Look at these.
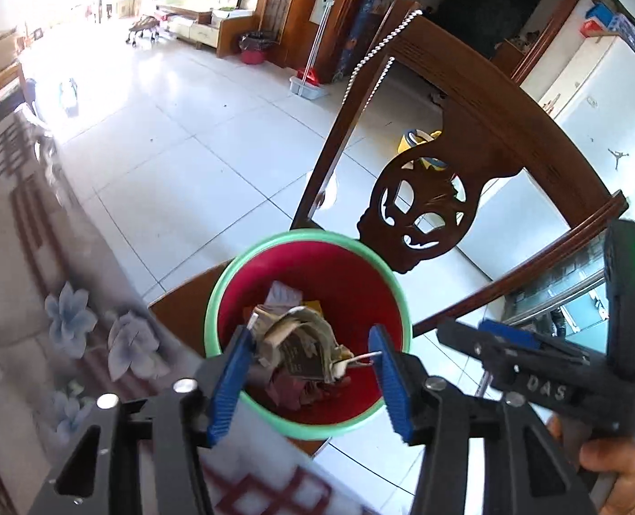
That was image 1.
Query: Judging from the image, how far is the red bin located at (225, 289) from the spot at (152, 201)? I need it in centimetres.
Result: 101.1 cm
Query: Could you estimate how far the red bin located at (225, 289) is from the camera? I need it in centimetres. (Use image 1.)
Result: 28.9 cm
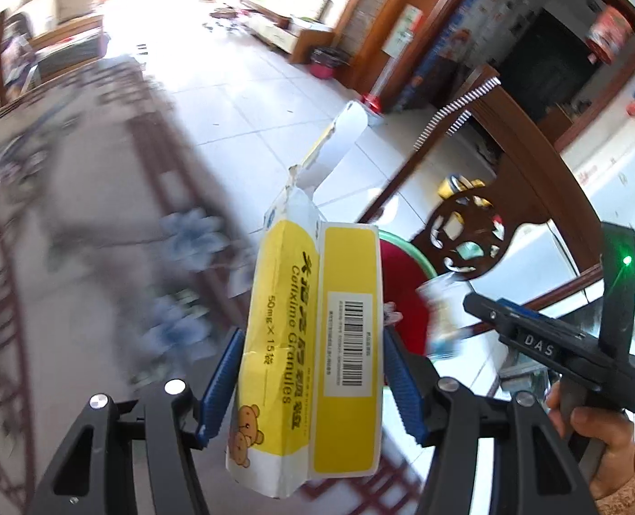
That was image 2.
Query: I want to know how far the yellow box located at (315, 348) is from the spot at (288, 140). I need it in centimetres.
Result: 155.8 cm
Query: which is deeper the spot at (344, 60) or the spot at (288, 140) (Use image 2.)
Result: the spot at (344, 60)
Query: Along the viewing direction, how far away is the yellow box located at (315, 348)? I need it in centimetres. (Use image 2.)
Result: 10.5 cm
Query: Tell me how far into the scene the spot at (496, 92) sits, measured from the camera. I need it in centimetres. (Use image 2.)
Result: 34.4 cm
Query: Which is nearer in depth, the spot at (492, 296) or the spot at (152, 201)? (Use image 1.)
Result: the spot at (492, 296)
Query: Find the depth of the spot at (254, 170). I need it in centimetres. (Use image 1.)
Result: 127.5 cm
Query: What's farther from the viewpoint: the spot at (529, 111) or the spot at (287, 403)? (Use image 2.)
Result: the spot at (529, 111)
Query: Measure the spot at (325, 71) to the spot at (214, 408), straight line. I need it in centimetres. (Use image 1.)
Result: 221.4 cm
